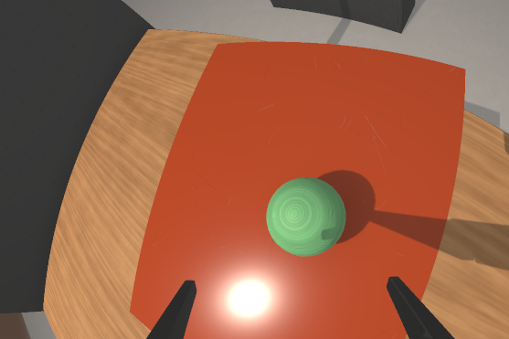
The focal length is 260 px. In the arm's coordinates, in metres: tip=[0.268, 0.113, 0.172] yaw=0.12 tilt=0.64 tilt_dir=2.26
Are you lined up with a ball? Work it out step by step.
Ball: pixel (306, 217)
Spot straight below the gripper: (332, 263)
Error right in the picture ≈ -0.007 m
Error up in the picture ≈ 0.039 m
Picture right, in the arm's axes = (cos(yaw), sin(yaw)) = (cos(0.12), sin(0.12)) = (0.993, 0.120)
Picture up, in the arm's axes = (-sin(yaw), cos(yaw)) = (-0.120, 0.993)
Move = error right × picture right + error up × picture up = -0.007 × (0.993, 0.120) + 0.039 × (-0.120, 0.993) = (-0.012, 0.038) m
Goal = tip + move = (0.268, 0.113) + (-0.012, 0.038) = (0.256, 0.151) m
Length of the move = √((-0.012)² + 0.038²) = 0.040 m
Lined up (within 0.02 m)? 0.040 ≥ 0.02, so no
